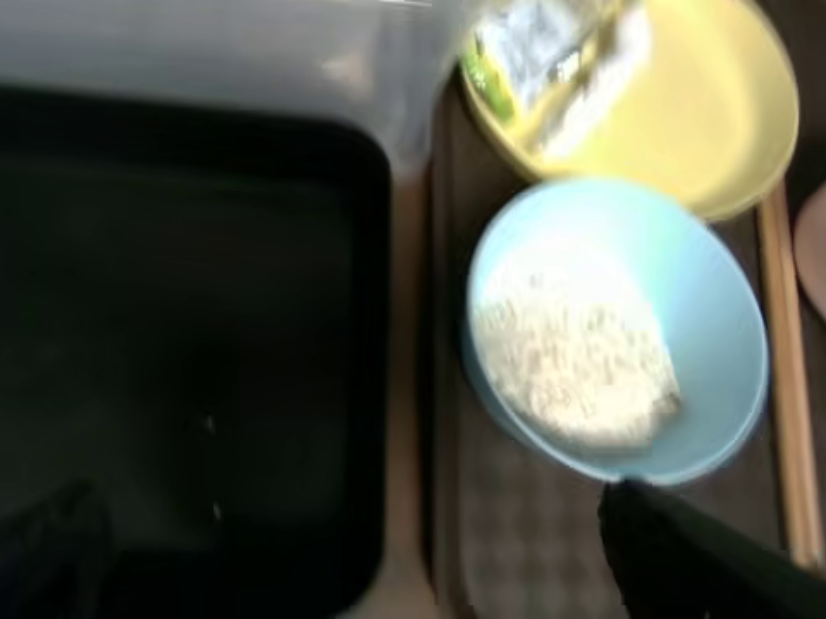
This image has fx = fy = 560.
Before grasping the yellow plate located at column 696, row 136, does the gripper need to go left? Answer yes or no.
No
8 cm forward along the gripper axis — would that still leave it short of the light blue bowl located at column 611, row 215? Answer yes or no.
Yes
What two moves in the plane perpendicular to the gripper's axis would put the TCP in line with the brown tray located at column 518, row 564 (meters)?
0.066 m right; 0.116 m down
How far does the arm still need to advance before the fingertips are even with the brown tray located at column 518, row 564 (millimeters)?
84 mm
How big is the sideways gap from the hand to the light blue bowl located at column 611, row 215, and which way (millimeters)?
111 mm right
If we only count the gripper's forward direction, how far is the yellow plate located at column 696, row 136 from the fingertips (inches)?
9.3 in
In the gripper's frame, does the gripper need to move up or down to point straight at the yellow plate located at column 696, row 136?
Up
